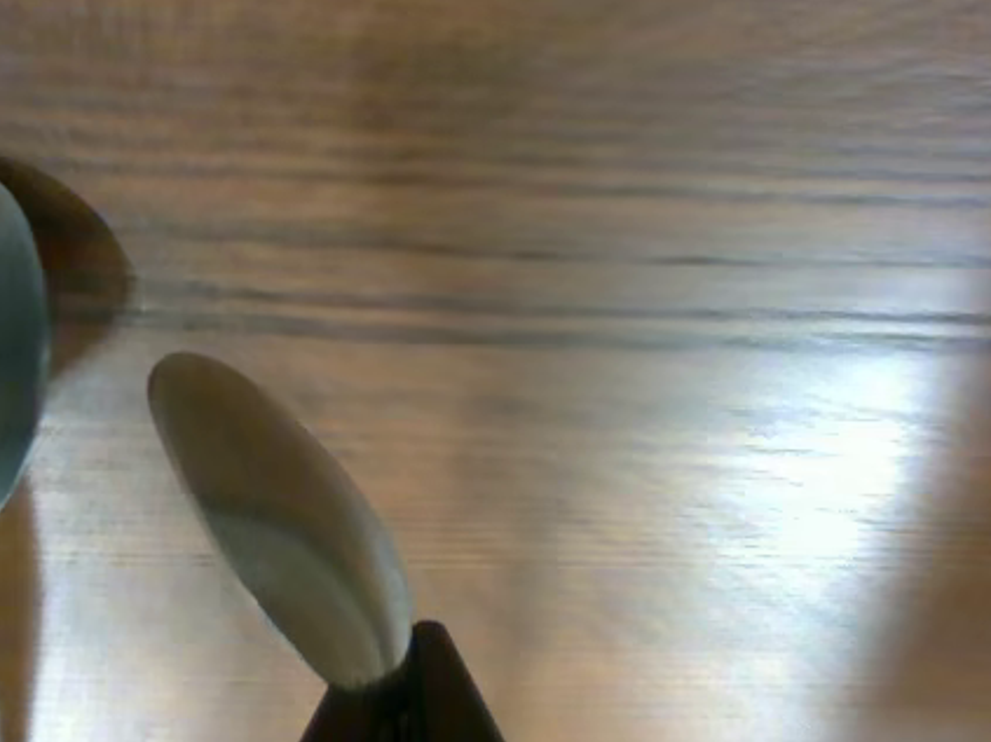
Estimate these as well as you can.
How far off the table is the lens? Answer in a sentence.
The camera is at 87mm.
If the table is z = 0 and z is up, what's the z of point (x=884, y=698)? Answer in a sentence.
It's 0mm up.
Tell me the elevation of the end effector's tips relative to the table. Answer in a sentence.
The tips are 21mm up.
